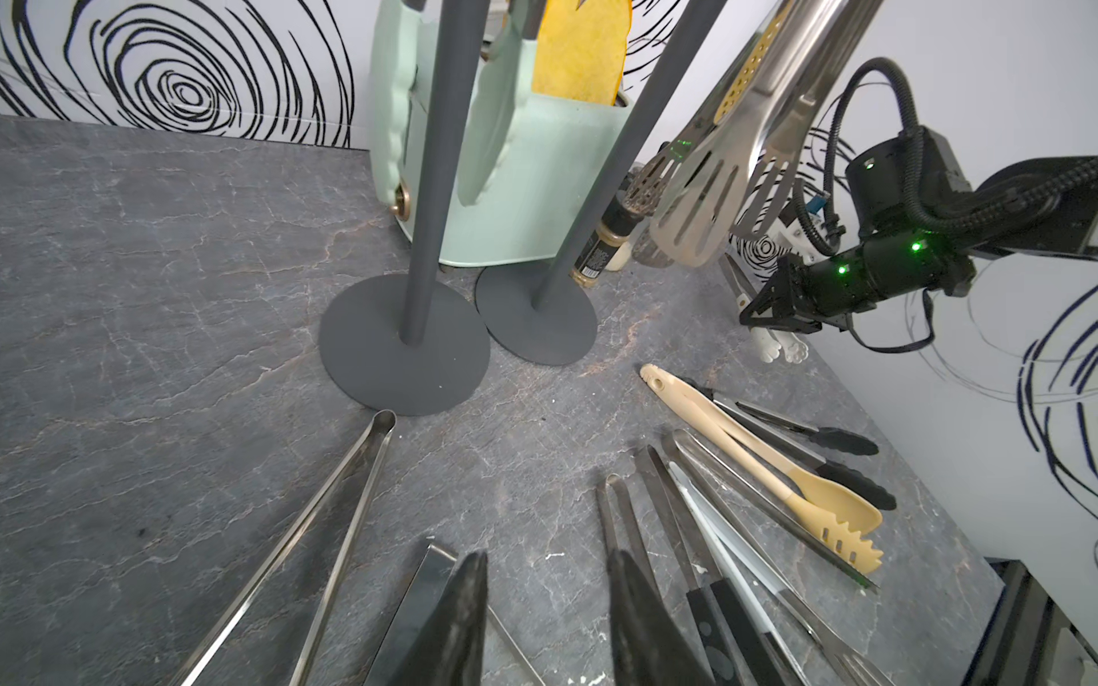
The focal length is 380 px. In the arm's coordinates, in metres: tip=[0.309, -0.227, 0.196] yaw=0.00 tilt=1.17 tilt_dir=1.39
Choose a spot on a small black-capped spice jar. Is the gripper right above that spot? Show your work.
Small black-capped spice jar: at (615, 227)
Spot straight below the gripper: (422, 625)
Offset right in the image ≈ 0.121 m
Offset up in the image ≈ 0.321 m
Image right, in the arm's axes = (cos(yaw), sin(yaw)) = (cos(0.00), sin(0.00)) = (1.000, 0.000)
Image up, in the arm's axes = (-sin(yaw), cos(yaw)) = (0.000, 1.000)
Move = offset right · image right + offset up · image up = 0.121 · (1.000, 0.000) + 0.321 · (0.000, 1.000) = (0.121, 0.321) m
New position = tip + move = (0.309, -0.227) + (0.121, 0.321) = (0.430, 0.094) m
Length of the move = √(0.121² + 0.321²) = 0.343 m
Lined up (within 0.02 m)? 0.343 ≥ 0.02, so no
